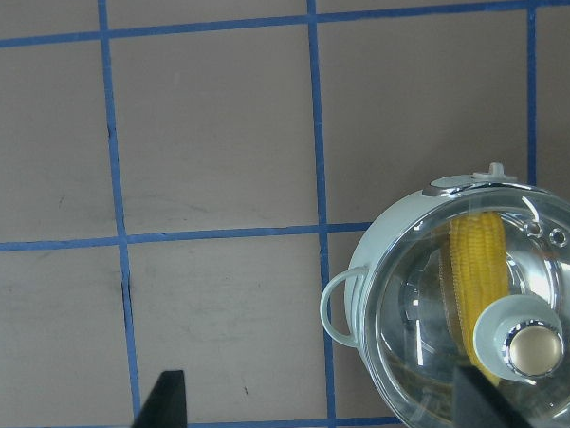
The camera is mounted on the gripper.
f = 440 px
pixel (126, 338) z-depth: 530 mm
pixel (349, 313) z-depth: 432 mm
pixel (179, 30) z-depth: 503 mm
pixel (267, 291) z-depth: 520 mm
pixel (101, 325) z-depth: 530 mm
